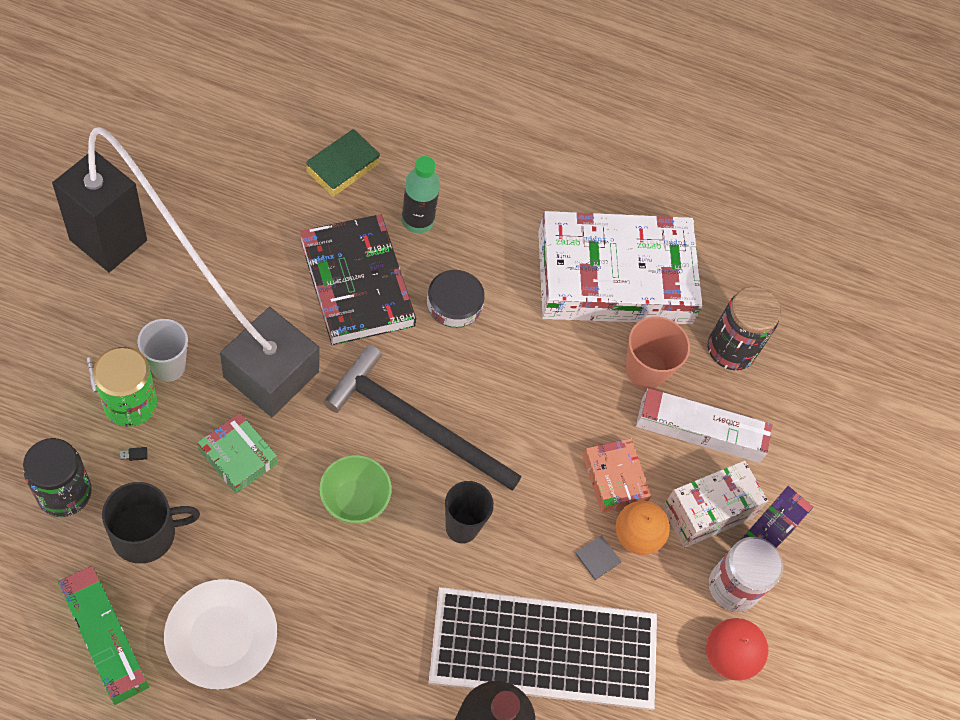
How far is the cup near (164, 348) from where the picture was taken? (Unit: meters) Round it. -> 1.9
How much is the distance from the hammer near (413, 417) to the mug near (142, 521)? (Unit: meters) Round it. -> 0.4
From this vantage point, how far off is the spot at pixel (469, 28)? (Unit: meters) Round it. -> 2.3
